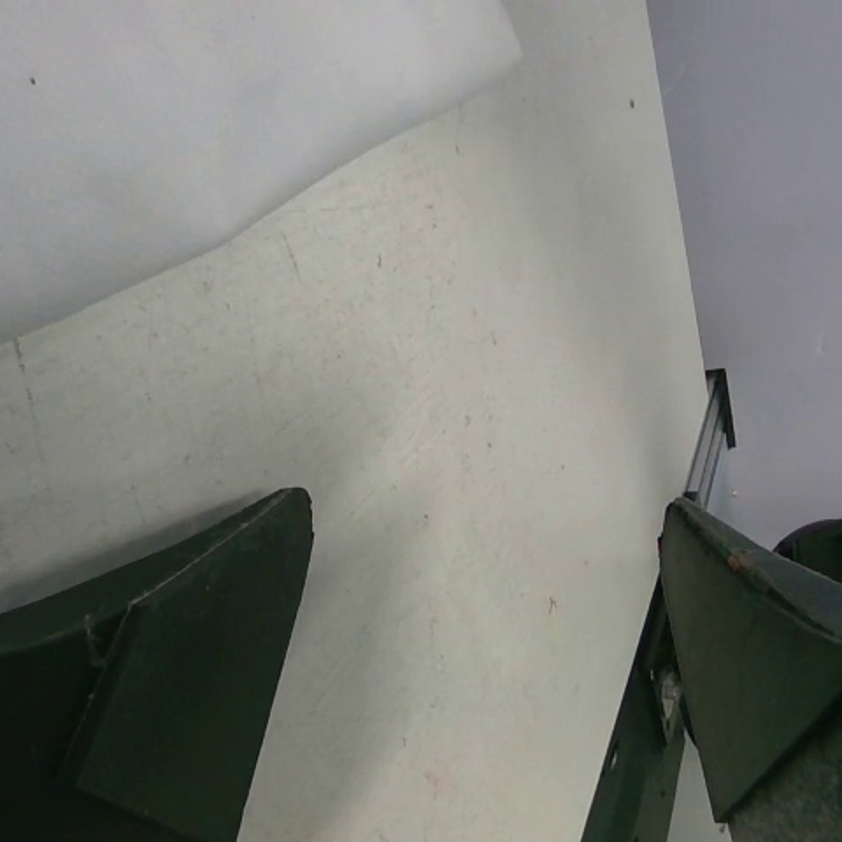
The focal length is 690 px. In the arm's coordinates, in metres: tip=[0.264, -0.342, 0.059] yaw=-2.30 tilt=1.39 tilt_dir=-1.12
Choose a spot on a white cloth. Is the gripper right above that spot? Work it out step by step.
White cloth: at (125, 135)
Where the gripper would land: (319, 517)
Gap right in the picture ≈ -0.064 m
Gap up in the picture ≈ 0.063 m
Picture right, in the arm's axes = (cos(yaw), sin(yaw)) = (cos(-2.30), sin(-2.30)) = (-0.666, -0.746)
Picture up, in the arm's axes = (-sin(yaw), cos(yaw)) = (0.746, -0.666)
Move = gap right · picture right + gap up · picture up = -0.064 · (-0.666, -0.746) + 0.063 · (0.746, -0.666) = (0.090, 0.006) m
New position = tip + move = (0.264, -0.342) + (0.090, 0.006) = (0.354, -0.336) m
Length of the move = √(0.090² + 0.006²) = 0.090 m
Lined up (within 0.02 m)? 0.090 ≥ 0.02, so no
